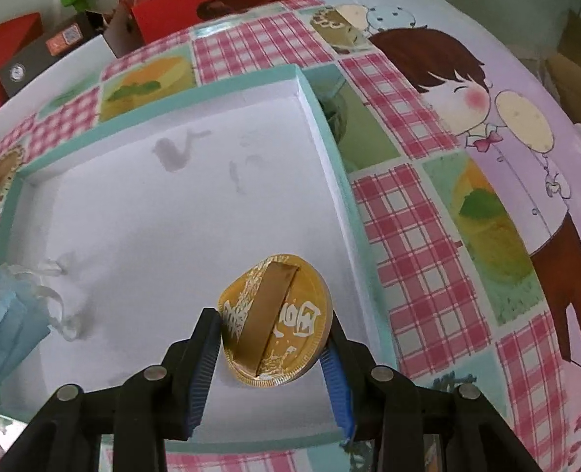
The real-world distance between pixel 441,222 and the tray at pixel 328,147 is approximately 82 millimetres.
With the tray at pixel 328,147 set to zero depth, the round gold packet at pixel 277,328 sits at -63 millimetres.
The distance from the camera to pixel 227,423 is 135 millimetres.
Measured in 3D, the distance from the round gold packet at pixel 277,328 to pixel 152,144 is 192 millimetres.
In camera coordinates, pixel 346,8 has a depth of 278 millimetres.
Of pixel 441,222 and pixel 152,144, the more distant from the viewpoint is pixel 152,144.
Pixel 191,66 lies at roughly 261 millimetres from the camera.
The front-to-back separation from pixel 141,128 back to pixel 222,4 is 130 millimetres.
